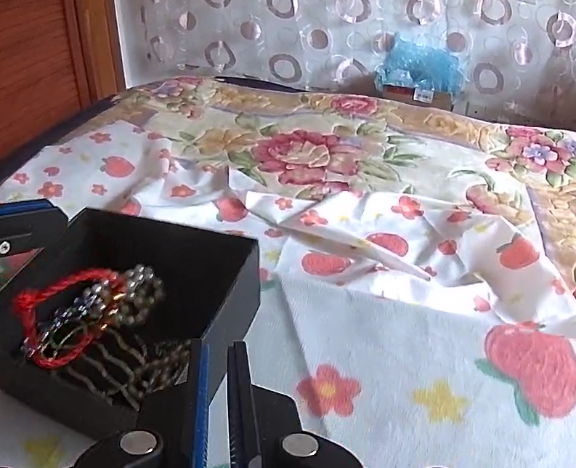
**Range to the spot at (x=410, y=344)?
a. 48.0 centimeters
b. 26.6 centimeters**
b. 26.6 centimeters

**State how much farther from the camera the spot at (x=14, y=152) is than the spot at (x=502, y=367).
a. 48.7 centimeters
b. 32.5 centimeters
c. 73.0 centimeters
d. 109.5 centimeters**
c. 73.0 centimeters

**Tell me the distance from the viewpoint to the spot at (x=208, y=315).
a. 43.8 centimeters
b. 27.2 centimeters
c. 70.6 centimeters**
b. 27.2 centimeters

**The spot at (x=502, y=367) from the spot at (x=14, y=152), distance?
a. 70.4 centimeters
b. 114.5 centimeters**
b. 114.5 centimeters

